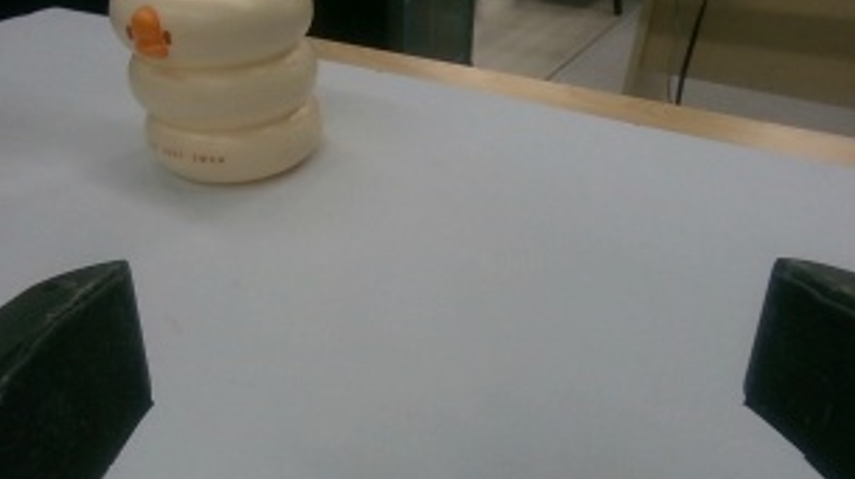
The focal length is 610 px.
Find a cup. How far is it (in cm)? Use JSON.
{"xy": [222, 68], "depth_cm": 30.1}
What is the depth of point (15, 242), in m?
0.302
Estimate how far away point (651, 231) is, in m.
0.304
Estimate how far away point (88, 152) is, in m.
0.377
